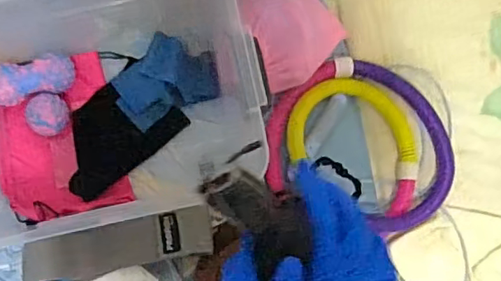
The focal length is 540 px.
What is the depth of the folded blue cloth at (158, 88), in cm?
93.6
